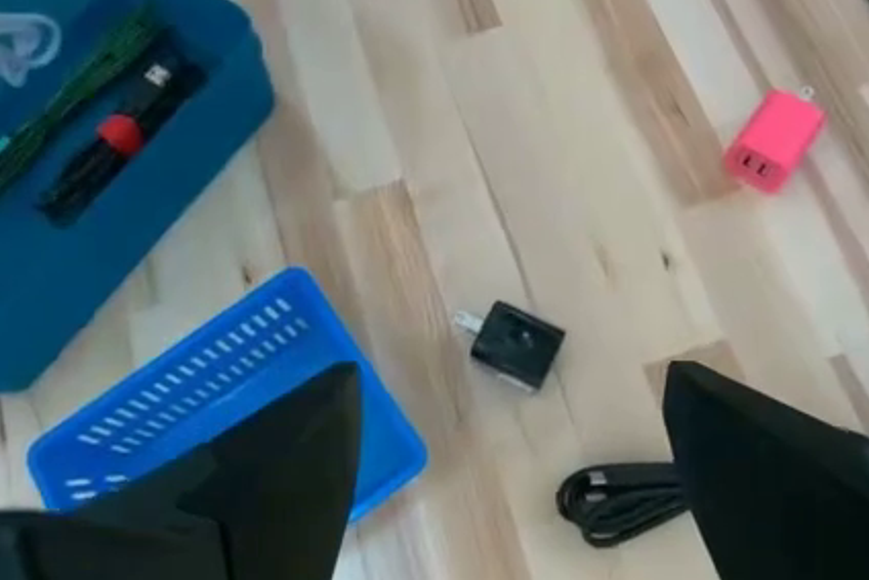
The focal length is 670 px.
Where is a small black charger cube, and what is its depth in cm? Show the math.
Location: (515, 345)
Opposite edges: (491, 366), (519, 309)
Size in the image = sqrt((519 - 491)**2 + (366 - 309)**2) = 64 px
True size ~ 3.1 cm
Distance = focal length * true size / size in the image = 670 * 3.1 / 64 = 32.5 cm
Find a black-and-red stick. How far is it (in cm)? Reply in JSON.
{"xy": [107, 134], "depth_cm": 38.3}
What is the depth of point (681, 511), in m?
0.31
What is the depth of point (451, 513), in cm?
33.0
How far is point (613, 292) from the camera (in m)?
0.36
